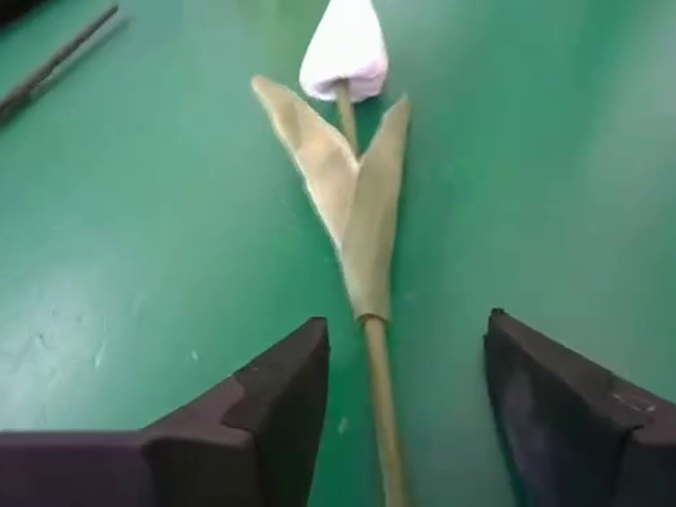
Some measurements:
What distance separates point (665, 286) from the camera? I'd estimate 10.5 cm.
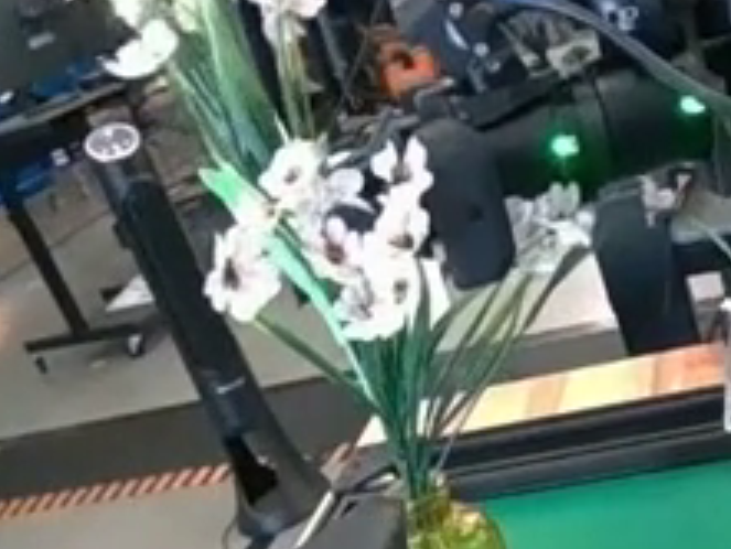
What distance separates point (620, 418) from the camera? I'd estimate 75.1 cm.
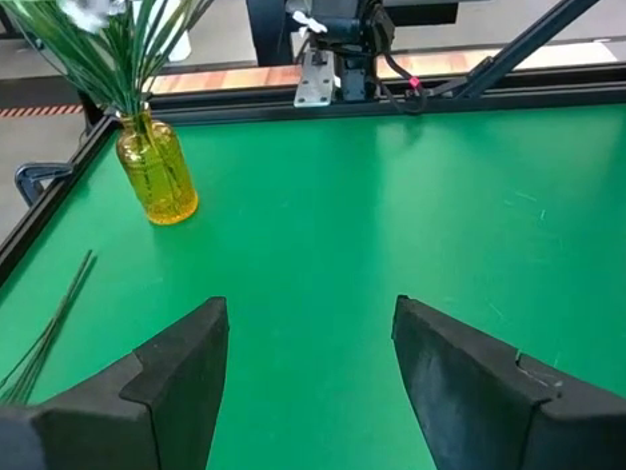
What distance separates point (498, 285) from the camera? I'd estimate 38.3 cm.
